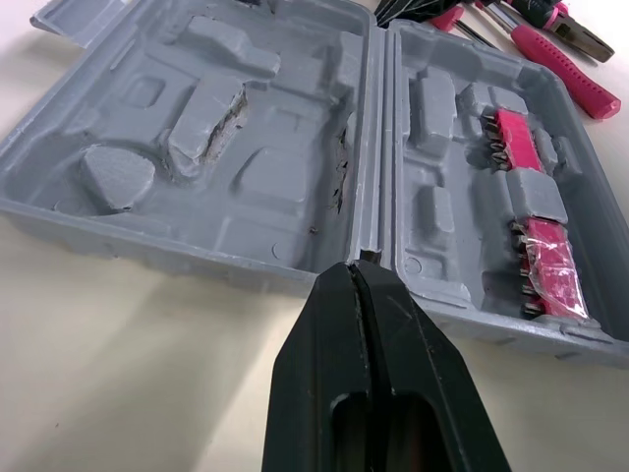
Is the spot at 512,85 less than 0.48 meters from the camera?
Yes.
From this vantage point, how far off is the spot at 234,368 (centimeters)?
Looks like 11.6 centimeters.
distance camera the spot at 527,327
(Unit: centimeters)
Approximately 13.2 centimeters.
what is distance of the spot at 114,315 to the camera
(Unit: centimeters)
It's 11.6 centimeters away.
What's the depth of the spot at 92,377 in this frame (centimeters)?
It's 10.5 centimeters away.
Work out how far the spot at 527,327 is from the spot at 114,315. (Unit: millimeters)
I get 134 millimeters.
